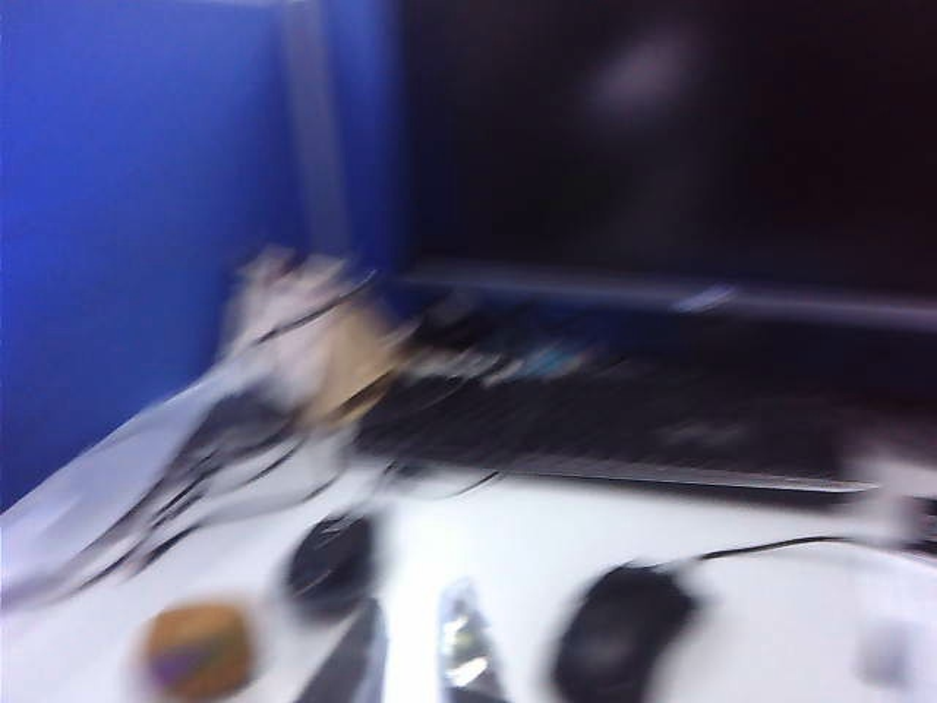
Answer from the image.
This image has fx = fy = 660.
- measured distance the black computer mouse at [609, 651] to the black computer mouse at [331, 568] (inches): 6.9
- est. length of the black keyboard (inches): 15.5
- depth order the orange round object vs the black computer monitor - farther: black computer monitor
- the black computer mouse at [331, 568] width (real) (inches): 2.1
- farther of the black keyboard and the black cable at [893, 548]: black keyboard
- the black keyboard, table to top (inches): 2.0
